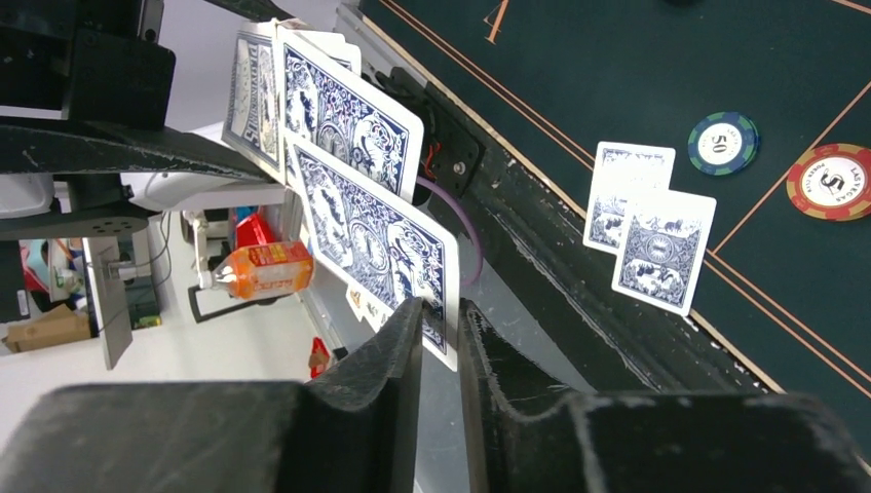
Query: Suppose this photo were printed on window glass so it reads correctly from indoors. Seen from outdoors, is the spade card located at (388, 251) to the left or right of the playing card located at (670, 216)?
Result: right
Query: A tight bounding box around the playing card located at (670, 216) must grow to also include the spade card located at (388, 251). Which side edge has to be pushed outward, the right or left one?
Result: left
